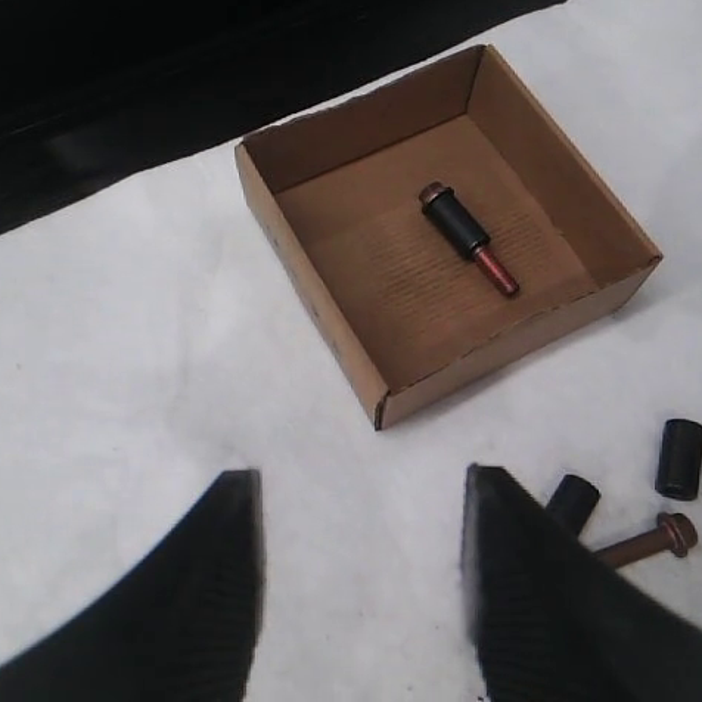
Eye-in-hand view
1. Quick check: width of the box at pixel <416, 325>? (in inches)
Roughly 6.0 in.
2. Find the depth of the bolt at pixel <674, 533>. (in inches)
Its depth is about 12.7 in.
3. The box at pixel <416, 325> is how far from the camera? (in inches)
Its depth is about 14.6 in.
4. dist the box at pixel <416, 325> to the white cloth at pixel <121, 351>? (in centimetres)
Close to 14.9 cm.
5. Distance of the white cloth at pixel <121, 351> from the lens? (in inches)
It's 14.4 in away.
